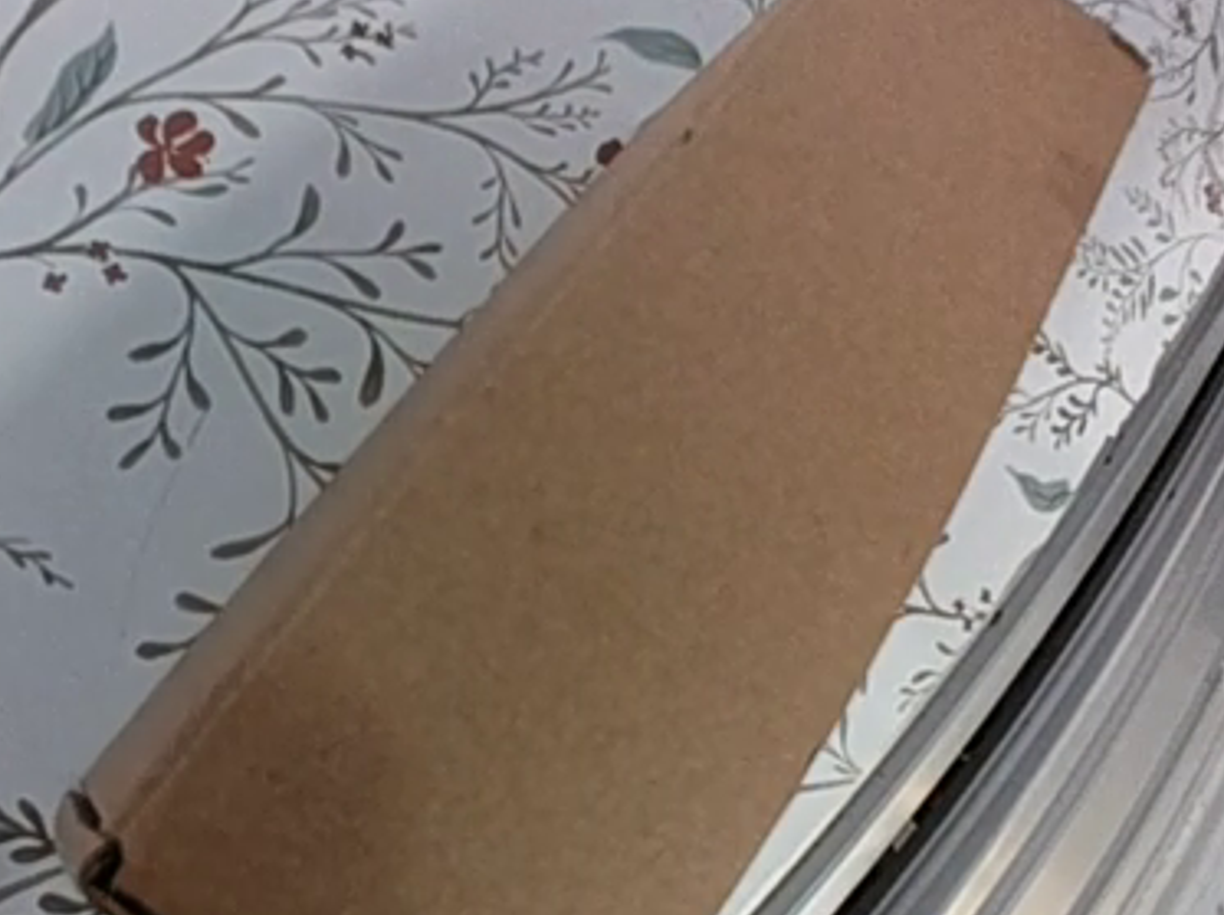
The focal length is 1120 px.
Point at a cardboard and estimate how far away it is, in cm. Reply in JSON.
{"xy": [441, 801], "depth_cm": 9.6}
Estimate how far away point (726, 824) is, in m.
0.104
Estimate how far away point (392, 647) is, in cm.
9.8
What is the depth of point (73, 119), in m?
0.181
